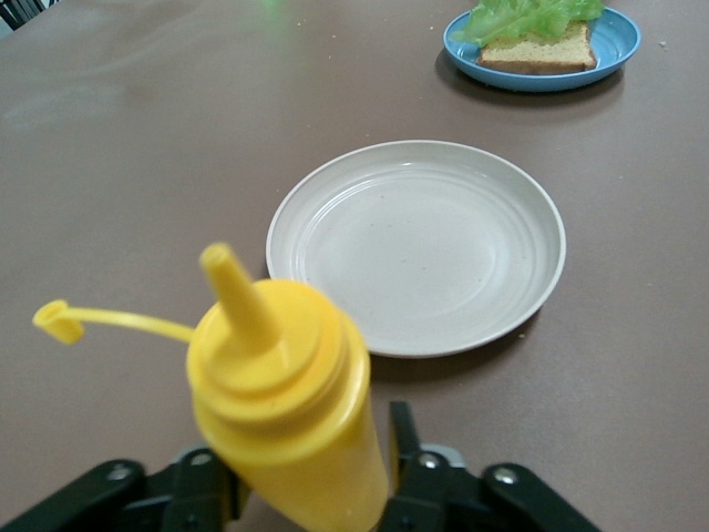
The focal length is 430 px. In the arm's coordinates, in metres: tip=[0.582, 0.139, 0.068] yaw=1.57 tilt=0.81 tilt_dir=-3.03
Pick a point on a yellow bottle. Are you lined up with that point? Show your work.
Yellow bottle: at (279, 359)
Spot straight below the gripper: (328, 423)
Offset right in the image ~ 0.001 m
Offset up in the image ~ -0.011 m (measured in the arm's xy plane; from this camera angle, the point appears above the landing spot)
Image right, in the arm's axes = (cos(yaw), sin(yaw)) = (cos(1.57), sin(1.57)) = (0.001, 1.000)
Image up, in the arm's axes = (-sin(yaw), cos(yaw)) = (-1.000, 0.001)
Move = offset right * image right + offset up * image up = 0.001 * (0.001, 1.000) + (-0.011) * (-1.000, 0.001) = (0.011, 0.001) m
Goal = tip + move = (0.582, 0.139) + (0.011, 0.001) = (0.593, 0.140) m
Distance to move = sqrt(0.011**2 + 0.001**2) = 0.011 m
Lined up (within 0.02 m)? 0.011 < 0.02, so yes
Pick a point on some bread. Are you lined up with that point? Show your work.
Bread: at (533, 54)
Spot straight below the gripper: (328, 423)
Offset right in the image ~ 0.190 m
Offset up in the image ~ 0.385 m
Image right, in the arm's axes = (cos(yaw), sin(yaw)) = (cos(1.57), sin(1.57)) = (0.001, 1.000)
Image up, in the arm's axes = (-sin(yaw), cos(yaw)) = (-1.000, 0.001)
Move = offset right * image right + offset up * image up = 0.190 * (0.001, 1.000) + 0.385 * (-1.000, 0.001) = (-0.385, 0.190) m
Goal = tip + move = (0.582, 0.139) + (-0.385, 0.190) = (0.197, 0.329) m
Distance to move = sqrt((-0.385)**2 + 0.190**2) = 0.429 m
Lined up (within 0.02 m)? 0.429 >= 0.02, so no
